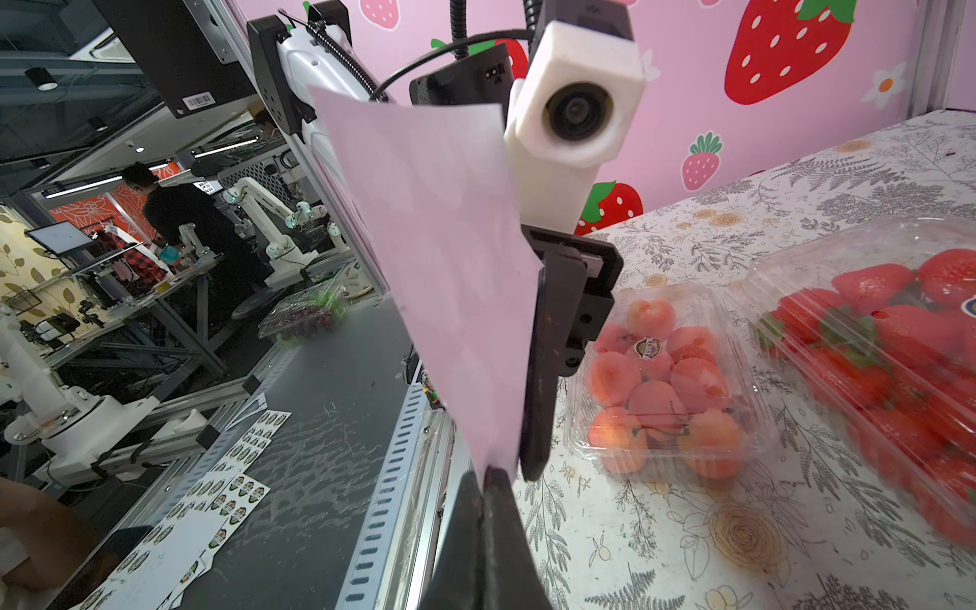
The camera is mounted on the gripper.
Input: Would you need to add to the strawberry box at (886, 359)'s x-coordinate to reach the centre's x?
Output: No
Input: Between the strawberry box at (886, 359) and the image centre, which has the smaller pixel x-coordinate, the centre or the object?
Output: The centre
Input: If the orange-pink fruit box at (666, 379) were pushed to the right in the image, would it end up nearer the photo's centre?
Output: No
